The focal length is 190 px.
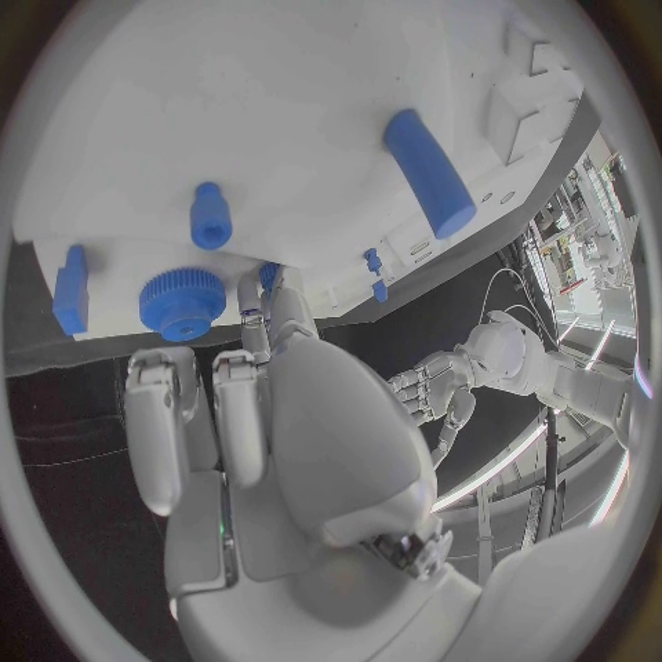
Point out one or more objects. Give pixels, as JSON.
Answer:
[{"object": "small blue peg", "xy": [208, 215]}, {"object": "blue toothed wheel", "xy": [182, 305]}]

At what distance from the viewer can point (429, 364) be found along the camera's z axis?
0.280 metres

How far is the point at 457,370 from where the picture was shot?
0.262m

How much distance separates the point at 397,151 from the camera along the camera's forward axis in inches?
2.46

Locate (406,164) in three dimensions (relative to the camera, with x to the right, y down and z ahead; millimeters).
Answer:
(34, -56, 62)

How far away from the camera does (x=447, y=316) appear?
0.783 metres

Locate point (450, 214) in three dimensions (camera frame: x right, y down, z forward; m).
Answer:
(0.045, -0.034, 0.053)

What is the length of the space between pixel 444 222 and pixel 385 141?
4.2cm

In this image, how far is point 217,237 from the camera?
5.2 centimetres

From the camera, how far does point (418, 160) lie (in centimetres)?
5.7

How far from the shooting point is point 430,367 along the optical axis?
278 millimetres

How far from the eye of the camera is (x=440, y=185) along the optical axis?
0.178 ft

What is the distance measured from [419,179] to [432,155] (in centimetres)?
1.1
